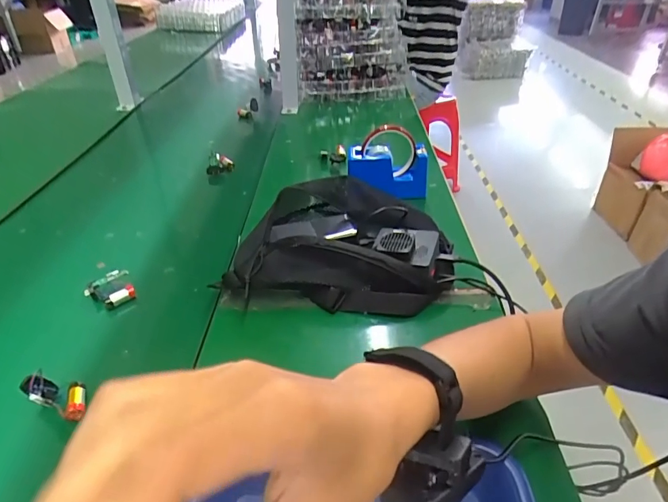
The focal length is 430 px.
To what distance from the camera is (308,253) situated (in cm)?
52.3

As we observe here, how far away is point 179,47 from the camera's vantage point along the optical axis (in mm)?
2025

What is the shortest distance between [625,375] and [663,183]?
1855 millimetres

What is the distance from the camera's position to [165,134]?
1216mm

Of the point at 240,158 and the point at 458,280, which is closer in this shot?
the point at 458,280

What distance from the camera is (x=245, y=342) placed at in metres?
0.503

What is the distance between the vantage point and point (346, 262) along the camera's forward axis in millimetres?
518

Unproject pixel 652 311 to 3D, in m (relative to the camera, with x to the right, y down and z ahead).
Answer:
(0.191, 0.036, 0.260)

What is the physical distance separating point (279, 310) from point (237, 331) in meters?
0.054

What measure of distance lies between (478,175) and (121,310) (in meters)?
2.264

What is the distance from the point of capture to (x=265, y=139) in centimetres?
113.9

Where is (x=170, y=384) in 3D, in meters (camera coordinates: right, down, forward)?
(-0.059, 0.048, 0.157)

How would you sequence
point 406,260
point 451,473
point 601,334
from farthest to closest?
point 406,260, point 601,334, point 451,473

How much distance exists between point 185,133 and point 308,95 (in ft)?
1.154

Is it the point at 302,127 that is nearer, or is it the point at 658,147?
the point at 302,127

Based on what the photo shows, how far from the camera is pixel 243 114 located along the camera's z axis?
1106 mm

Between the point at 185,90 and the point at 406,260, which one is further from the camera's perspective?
the point at 185,90

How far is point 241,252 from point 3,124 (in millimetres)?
954

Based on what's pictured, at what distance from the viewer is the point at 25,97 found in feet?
3.664

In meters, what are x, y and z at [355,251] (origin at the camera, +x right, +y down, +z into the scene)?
(0.025, 0.000, 0.512)

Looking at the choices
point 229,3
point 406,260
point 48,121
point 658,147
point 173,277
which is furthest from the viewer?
point 229,3

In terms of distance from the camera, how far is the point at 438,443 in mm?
234

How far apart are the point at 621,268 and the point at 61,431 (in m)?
2.115
